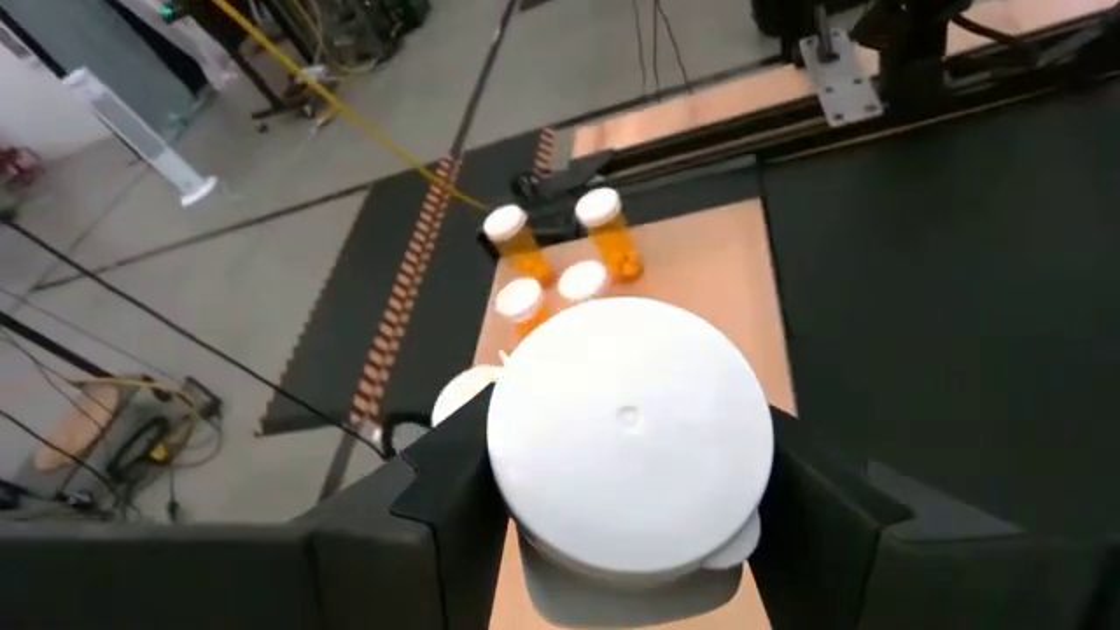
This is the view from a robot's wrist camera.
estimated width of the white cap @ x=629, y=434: 38 millimetres.
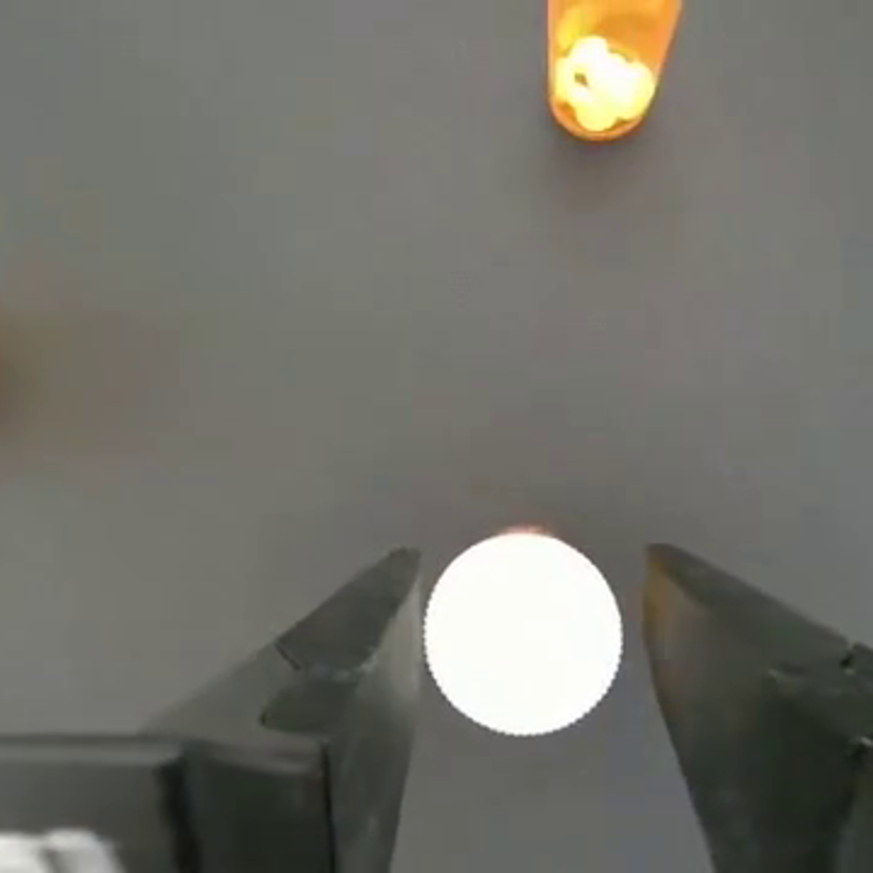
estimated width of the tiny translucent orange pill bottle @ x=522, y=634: 29 millimetres.
